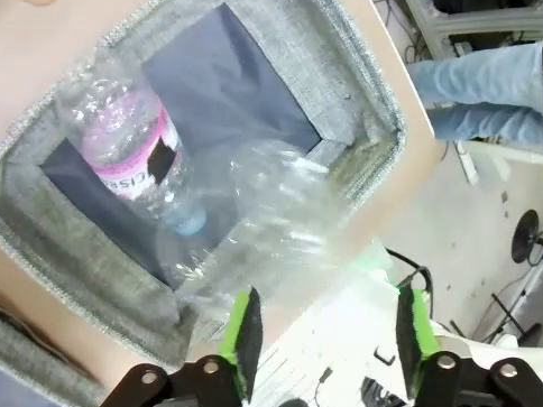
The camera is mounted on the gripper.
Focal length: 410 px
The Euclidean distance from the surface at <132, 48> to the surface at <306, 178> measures 189 mm.
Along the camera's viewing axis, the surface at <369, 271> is 634 mm out.
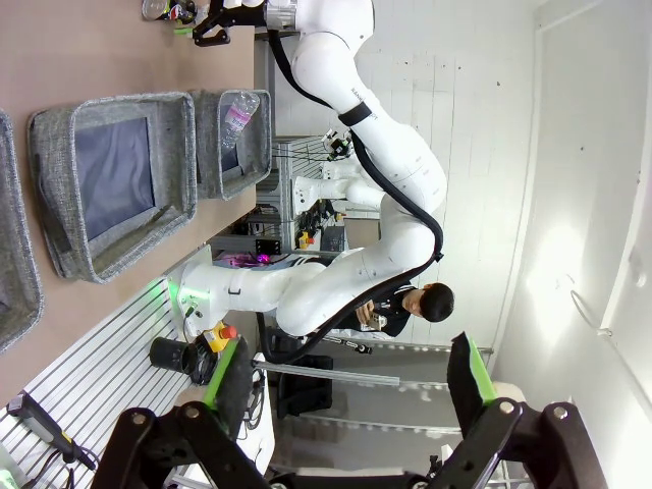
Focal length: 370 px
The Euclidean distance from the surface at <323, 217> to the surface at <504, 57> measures 2198 mm.
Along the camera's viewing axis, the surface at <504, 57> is 2732 mm out.
